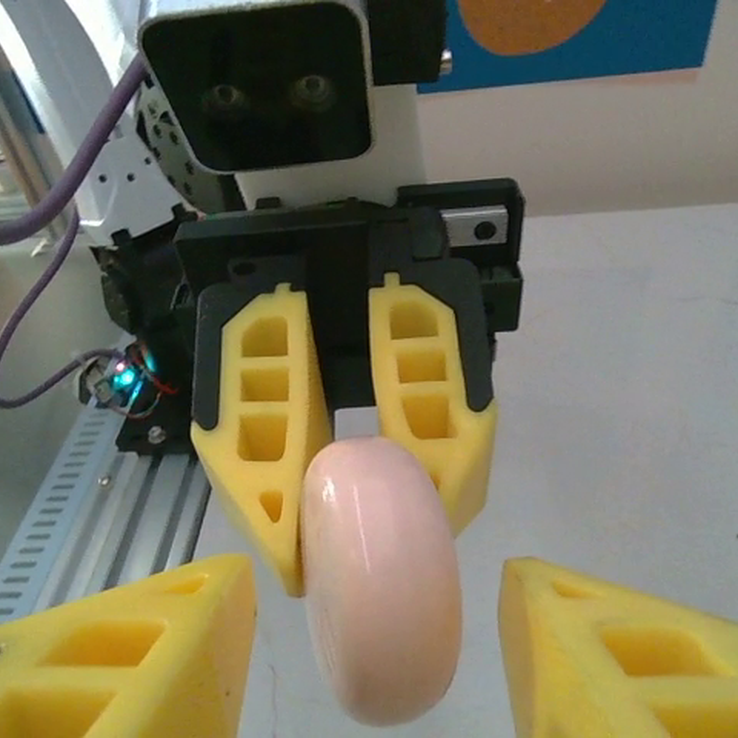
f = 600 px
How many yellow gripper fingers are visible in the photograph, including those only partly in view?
Four fingers.
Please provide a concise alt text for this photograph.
A robotic gripper with yellow fingers holds a glossy, pale pink rounded object above a light surface.
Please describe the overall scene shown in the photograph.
A robotic arm with a black gripper mount and yellow fingers is holding a smooth, pale pink object over a light-coloured surface. Further yellow fingers extend into view from the lower corners. A purple cable, a metal rail and a small illuminated electronic component are visible on the left.
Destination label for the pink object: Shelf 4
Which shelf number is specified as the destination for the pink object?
The specified destination is shelf 4.
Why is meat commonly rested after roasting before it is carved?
Resting helps the meat retain more of its juices when it is carved.
